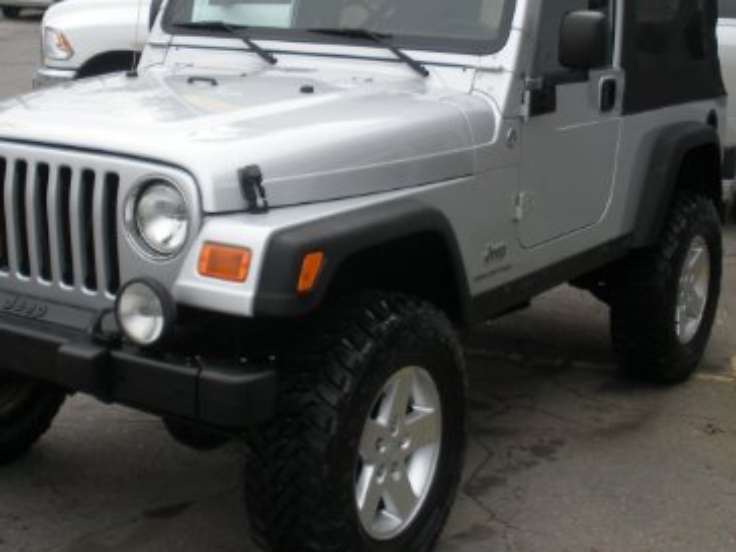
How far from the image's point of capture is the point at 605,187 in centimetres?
513

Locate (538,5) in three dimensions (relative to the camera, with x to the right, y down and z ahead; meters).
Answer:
(0.60, -0.95, 4.50)

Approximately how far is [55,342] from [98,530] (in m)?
1.04

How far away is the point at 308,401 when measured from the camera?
11.3ft

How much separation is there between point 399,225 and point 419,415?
62 centimetres

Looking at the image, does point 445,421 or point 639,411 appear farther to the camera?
point 639,411

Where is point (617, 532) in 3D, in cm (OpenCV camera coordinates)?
(84, 86, 439)

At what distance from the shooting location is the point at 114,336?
11.0ft

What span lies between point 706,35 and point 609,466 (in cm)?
235

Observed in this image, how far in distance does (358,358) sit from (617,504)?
5.18 feet

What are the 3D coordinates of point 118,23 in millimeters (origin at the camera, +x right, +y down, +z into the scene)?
(-1839, -1861, 9349)

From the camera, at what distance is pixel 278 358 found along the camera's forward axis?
3549 mm

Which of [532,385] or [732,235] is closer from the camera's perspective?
[532,385]

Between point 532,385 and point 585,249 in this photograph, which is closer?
point 585,249

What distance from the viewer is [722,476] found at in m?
4.97

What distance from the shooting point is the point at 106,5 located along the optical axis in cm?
969

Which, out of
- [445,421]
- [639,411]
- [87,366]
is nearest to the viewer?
[87,366]

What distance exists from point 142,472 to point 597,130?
2159 mm

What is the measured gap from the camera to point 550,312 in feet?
23.8

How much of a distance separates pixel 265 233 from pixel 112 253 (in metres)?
0.50

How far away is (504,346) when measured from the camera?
6.59m

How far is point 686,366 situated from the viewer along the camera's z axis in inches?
236

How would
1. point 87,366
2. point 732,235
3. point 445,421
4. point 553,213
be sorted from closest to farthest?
point 87,366, point 445,421, point 553,213, point 732,235
